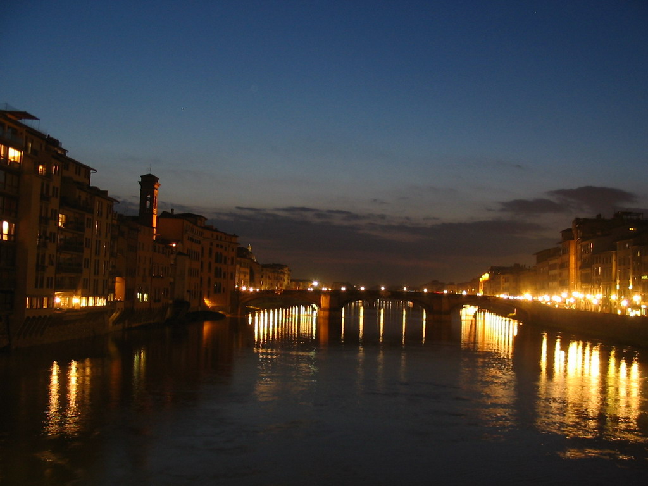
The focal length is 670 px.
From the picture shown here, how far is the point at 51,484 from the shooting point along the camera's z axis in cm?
1844

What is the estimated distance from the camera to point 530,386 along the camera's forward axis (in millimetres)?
37156

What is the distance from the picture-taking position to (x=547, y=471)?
20891 millimetres

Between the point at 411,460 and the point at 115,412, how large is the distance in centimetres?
1271

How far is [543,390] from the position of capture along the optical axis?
118 ft

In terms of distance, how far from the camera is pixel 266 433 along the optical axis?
24.7 metres

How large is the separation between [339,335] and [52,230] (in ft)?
118

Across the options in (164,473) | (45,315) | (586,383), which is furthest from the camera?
(45,315)

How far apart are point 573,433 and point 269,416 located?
1189 cm

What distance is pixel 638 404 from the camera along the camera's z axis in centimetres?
3234

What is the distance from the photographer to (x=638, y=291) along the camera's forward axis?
74875mm

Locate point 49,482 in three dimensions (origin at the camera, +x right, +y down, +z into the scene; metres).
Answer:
(-7.59, 6.63, 18.56)

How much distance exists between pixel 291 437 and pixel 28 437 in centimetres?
906

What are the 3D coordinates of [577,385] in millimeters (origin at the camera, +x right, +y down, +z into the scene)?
(14326, 8066, 37906)

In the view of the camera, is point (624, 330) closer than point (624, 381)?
No

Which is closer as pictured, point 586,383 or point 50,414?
point 50,414

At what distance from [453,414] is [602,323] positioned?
45.6m

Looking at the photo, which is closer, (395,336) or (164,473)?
(164,473)

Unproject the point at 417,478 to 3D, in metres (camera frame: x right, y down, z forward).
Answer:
(2.81, 7.03, 20.06)

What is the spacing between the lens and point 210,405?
29531mm

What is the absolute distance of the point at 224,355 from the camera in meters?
49.3

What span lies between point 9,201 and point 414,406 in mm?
28541

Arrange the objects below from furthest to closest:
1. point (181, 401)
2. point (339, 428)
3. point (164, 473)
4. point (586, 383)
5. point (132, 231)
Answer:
point (132, 231)
point (586, 383)
point (181, 401)
point (339, 428)
point (164, 473)
